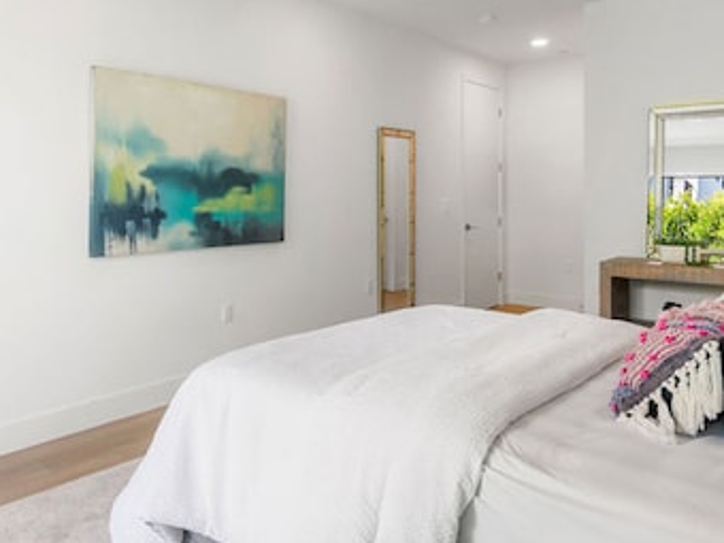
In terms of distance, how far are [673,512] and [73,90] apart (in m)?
2.90

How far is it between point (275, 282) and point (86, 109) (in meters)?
1.73

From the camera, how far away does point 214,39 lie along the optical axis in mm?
3641

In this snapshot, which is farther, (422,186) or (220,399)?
(422,186)

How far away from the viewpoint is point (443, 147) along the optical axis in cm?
592

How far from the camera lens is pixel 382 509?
1453 millimetres

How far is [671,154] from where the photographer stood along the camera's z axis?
458 cm

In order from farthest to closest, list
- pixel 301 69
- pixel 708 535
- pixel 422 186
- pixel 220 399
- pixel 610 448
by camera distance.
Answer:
pixel 422 186
pixel 301 69
pixel 220 399
pixel 610 448
pixel 708 535

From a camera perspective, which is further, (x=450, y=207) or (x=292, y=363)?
(x=450, y=207)

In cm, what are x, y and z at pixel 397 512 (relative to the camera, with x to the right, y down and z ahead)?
(6, 51, 143)

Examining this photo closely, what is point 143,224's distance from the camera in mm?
3307

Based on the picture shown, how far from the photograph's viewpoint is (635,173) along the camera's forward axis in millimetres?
4708

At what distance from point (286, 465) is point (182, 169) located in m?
2.30

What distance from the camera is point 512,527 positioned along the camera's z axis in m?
1.37

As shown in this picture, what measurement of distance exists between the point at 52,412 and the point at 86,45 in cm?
184

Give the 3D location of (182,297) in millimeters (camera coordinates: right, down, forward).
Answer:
(-1063, 147, 3626)

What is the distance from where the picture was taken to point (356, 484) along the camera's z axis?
58.5 inches

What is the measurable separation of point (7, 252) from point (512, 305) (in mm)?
5386

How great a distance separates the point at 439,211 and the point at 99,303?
3.49 meters

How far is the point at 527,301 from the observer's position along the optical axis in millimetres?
7085

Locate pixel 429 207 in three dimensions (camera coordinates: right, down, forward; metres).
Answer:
(0.56, -0.58, 5.76)

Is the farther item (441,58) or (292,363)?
(441,58)

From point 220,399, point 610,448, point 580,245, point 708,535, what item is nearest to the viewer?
point 708,535
